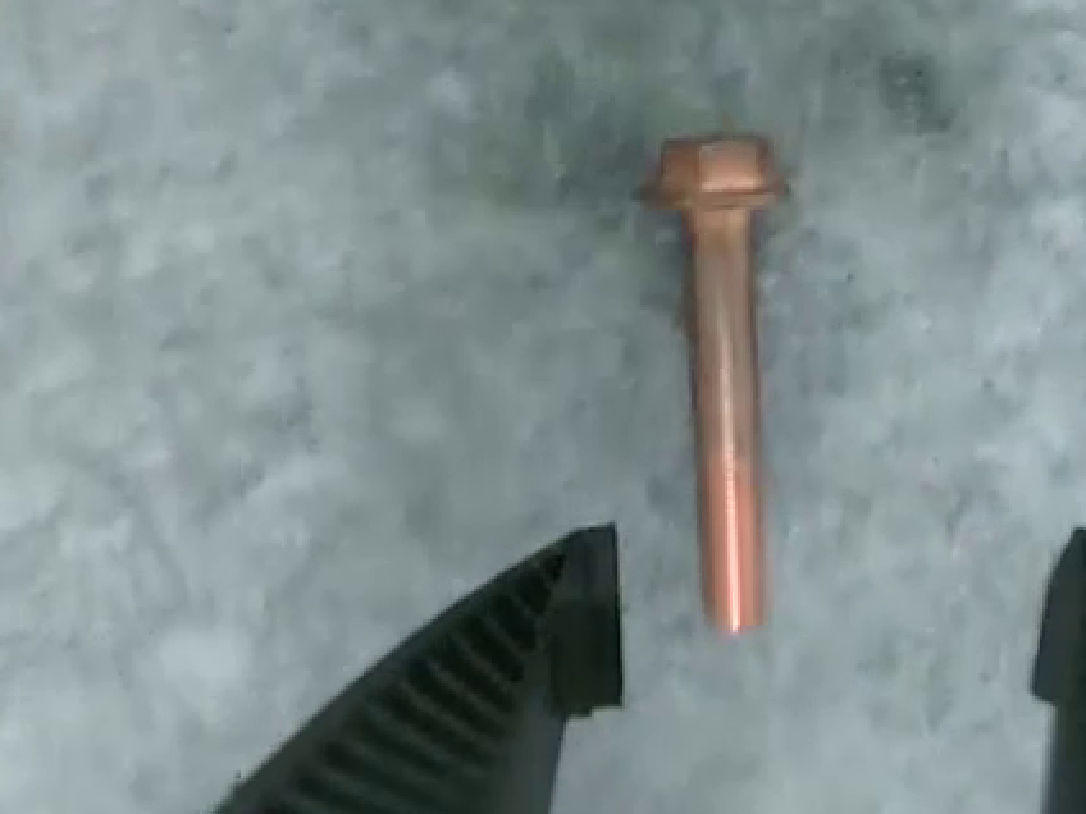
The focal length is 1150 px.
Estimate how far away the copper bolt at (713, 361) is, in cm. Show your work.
Physical size ≈ 7.5 cm
Opposite edges: (713, 136), (713, 620)
Apparent size = 620 − 136 = 484 px
Distance from the camera = focal length × physical size ÷ apparent size = 1150 × 7.5 ÷ 484 = 17.8 cm
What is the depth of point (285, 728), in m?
0.186
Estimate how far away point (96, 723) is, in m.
0.185
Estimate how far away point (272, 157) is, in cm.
17.1
